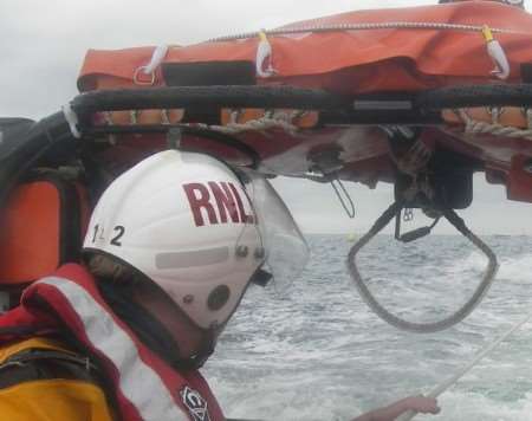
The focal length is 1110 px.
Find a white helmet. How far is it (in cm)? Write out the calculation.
Position in the image: (190, 231)
Edges: (101, 198), (299, 269)
Size in pixels = √((299 - 101)² + (269 - 198)²) = 210 px
True size ≈ 34.0 cm
Distance from the camera = focal length × true size / size in pixels = 1110 × 34.0 / 210 = 179.7 cm
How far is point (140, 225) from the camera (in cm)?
176.4
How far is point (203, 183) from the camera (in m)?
1.824
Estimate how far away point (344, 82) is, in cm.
194.1
